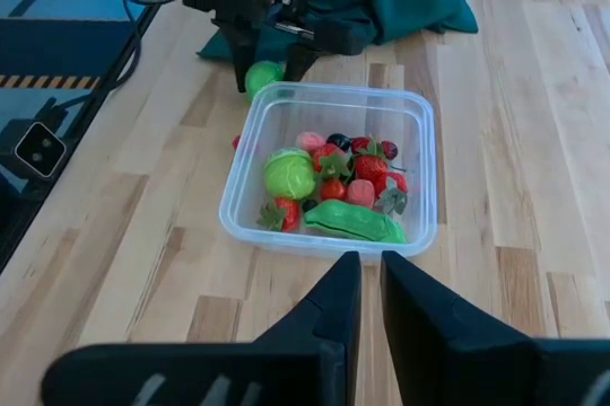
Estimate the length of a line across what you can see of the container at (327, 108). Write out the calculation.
Physical span ~ 18.0 cm
Edge pixels: (233, 165), (435, 176)
Span in the image = sqrt((435 - 233)**2 + (176 - 165)**2) = 202 px
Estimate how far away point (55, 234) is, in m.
0.348
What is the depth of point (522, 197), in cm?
37.1
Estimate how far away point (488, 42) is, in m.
0.499
